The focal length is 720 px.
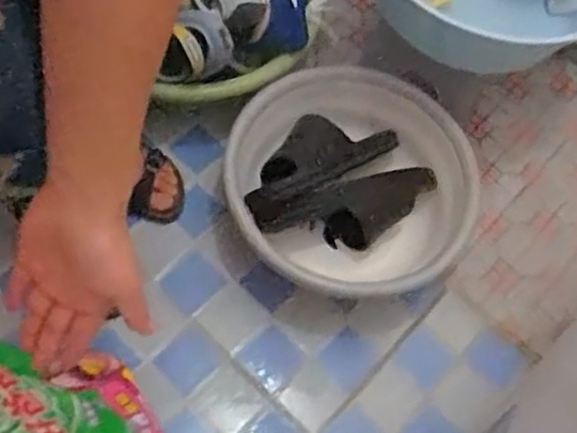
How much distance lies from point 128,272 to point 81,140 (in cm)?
9.6

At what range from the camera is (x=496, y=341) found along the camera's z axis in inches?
42.14

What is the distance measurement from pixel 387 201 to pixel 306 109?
7.67 inches

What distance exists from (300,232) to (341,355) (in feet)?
0.624

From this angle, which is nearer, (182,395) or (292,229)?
(182,395)

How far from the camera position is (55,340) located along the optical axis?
1.731ft

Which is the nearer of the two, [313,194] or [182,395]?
[182,395]

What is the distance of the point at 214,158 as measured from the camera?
1079 millimetres

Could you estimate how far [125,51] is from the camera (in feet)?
1.272

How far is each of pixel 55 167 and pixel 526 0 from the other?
0.828m

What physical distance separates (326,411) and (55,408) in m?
0.407

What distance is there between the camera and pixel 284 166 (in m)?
1.064

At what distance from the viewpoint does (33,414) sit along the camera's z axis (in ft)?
2.377

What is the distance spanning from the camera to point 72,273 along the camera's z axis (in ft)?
1.534

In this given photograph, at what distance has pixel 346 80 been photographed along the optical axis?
3.692 feet

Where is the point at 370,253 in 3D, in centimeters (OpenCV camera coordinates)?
(12.7, 5.6, 110.8)

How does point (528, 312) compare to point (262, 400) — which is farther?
point (528, 312)

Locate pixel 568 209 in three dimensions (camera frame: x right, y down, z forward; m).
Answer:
(0.502, -0.014, 1.269)

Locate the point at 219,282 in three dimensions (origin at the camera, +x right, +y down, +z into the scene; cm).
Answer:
(-9.9, 9.4, 106.5)

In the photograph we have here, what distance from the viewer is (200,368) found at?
988 millimetres

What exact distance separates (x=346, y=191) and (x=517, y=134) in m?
0.323
